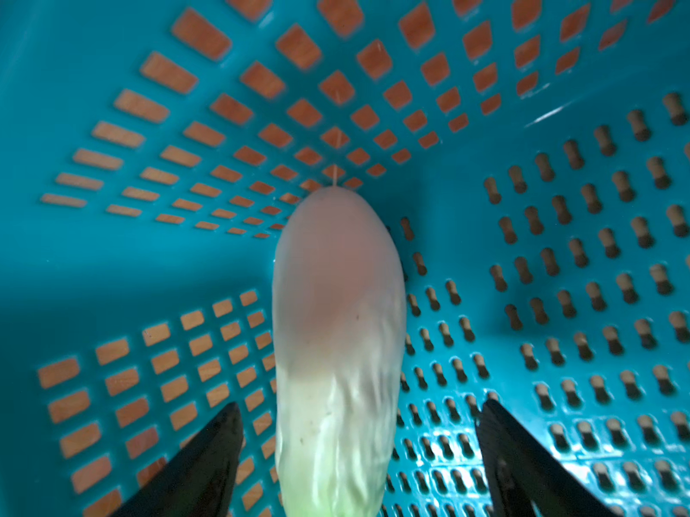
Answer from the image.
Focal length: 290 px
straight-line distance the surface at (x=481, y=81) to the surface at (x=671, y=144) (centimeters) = 6
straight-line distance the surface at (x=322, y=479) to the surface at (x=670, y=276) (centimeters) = 13
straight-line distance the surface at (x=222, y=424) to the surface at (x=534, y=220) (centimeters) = 12
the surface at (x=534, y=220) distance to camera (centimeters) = 10
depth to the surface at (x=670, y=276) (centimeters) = 9
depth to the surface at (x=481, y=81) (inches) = 3
